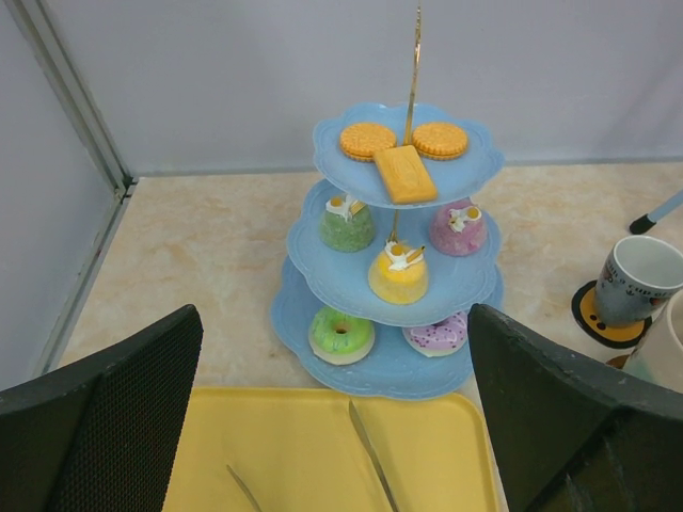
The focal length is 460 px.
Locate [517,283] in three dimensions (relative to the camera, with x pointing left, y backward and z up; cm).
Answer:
(-20.8, -55.0, -3.2)

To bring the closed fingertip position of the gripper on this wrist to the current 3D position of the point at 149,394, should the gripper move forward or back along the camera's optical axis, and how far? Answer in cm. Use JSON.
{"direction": "back", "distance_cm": 4.3}

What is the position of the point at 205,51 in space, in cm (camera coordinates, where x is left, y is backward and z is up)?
(17.9, -59.7, 26.7)

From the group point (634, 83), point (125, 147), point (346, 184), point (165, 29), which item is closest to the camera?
point (346, 184)

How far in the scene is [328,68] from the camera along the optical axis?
24.20 inches

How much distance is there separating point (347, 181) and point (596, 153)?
539mm

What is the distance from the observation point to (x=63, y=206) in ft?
2.005

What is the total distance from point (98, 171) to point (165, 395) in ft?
2.257

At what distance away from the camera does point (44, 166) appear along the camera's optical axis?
0.576 m

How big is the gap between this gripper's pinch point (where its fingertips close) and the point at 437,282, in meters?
0.295

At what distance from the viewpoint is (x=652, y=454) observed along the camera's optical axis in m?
0.064

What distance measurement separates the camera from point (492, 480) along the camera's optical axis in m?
0.401

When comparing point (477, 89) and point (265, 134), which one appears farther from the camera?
point (265, 134)

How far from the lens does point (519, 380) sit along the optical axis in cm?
10.9

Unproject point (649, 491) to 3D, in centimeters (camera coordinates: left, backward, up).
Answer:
(-4.4, -6.6, -3.3)

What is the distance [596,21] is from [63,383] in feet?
2.259

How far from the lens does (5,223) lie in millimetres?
511

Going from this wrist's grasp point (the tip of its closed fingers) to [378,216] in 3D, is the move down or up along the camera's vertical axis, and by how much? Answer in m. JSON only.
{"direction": "up", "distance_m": 0.060}

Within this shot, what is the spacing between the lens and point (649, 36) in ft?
1.925

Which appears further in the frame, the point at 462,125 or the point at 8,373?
the point at 8,373

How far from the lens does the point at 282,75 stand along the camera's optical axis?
621mm

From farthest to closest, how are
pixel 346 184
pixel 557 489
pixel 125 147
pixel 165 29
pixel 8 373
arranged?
pixel 125 147 > pixel 165 29 > pixel 8 373 > pixel 346 184 > pixel 557 489

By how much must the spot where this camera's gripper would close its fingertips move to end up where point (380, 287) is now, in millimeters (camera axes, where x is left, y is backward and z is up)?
(-37, -264, -9)

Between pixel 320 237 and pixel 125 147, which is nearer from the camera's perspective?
pixel 320 237

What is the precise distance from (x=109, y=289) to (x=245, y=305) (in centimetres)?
17.8

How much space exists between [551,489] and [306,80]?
0.611 m

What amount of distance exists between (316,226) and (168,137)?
362mm
